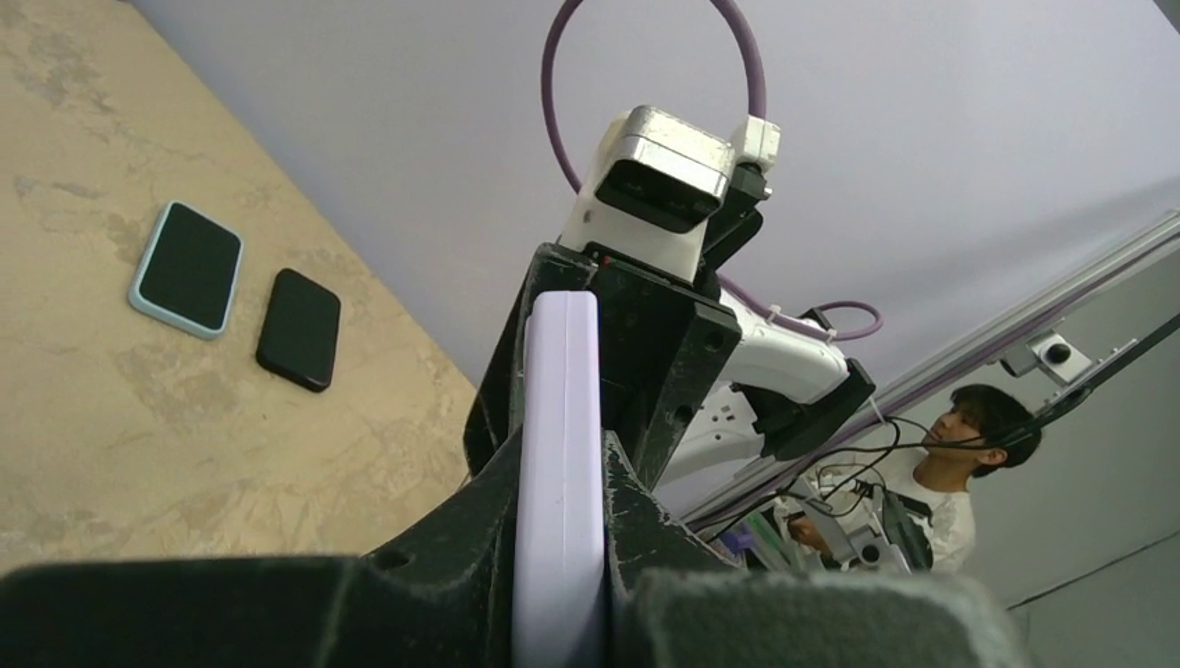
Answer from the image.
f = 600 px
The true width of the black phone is 3 inches.
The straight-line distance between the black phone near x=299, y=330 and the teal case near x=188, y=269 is 4 inches.
